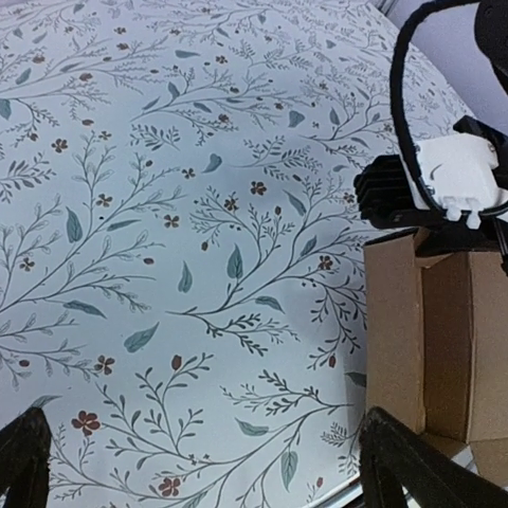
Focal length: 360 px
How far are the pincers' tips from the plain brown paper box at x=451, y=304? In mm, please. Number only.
243
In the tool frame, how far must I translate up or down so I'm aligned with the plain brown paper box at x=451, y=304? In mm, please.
down by 53
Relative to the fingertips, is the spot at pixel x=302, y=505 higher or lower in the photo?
lower
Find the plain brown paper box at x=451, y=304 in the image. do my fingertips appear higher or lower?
lower
